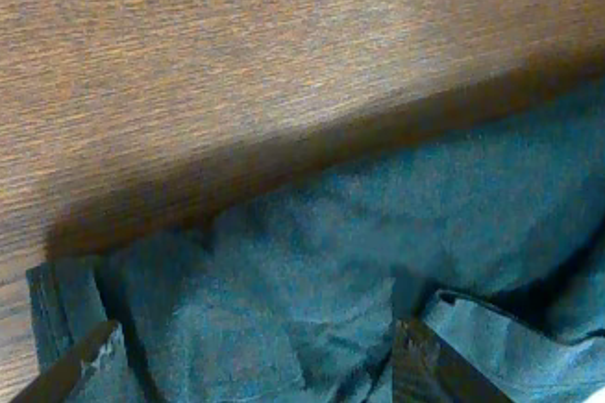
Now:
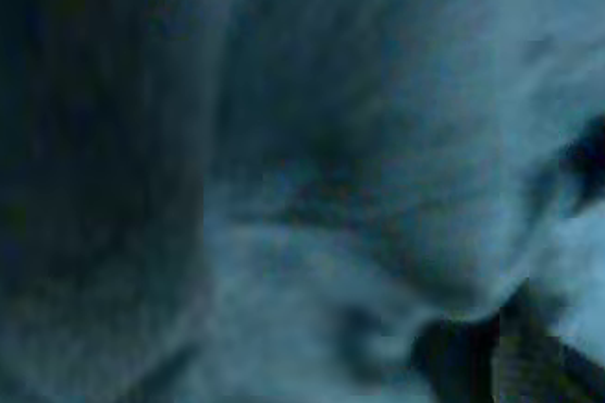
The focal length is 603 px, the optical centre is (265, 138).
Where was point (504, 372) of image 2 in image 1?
on the gripper
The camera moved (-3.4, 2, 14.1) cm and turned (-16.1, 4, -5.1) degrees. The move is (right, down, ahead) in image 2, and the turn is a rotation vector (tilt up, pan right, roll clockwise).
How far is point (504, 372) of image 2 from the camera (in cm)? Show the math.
In image 1: it moves with the camera, so can't triangulate
Depth: about 9.1 cm
